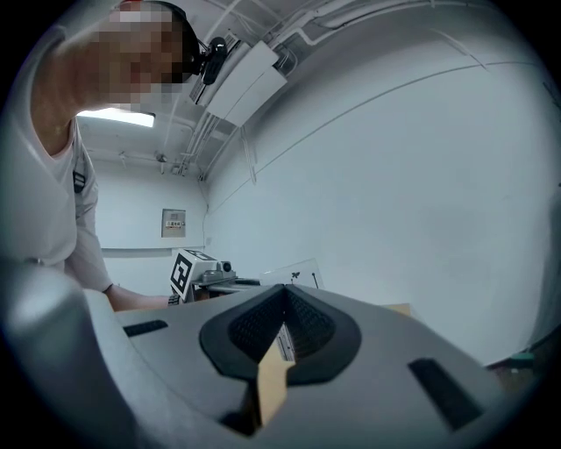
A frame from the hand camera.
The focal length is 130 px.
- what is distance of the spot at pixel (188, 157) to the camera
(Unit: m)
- I'd say 2.001 m.
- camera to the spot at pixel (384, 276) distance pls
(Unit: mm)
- Depth: 630 mm.
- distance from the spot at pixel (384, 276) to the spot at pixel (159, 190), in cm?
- My estimate is 339.3 cm.
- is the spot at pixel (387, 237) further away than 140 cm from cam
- Nope
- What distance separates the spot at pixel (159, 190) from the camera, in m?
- Estimated at 1.988 m.
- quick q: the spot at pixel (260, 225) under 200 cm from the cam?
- Yep
